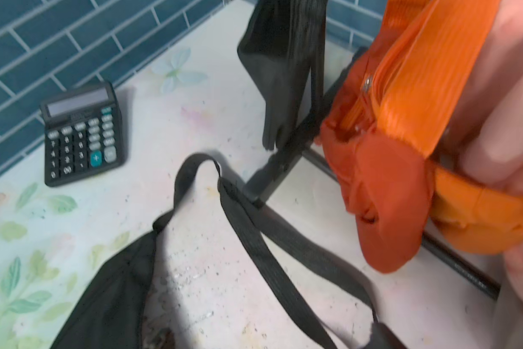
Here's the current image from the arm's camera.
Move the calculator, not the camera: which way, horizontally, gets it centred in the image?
Right.
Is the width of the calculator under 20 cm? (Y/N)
Y.
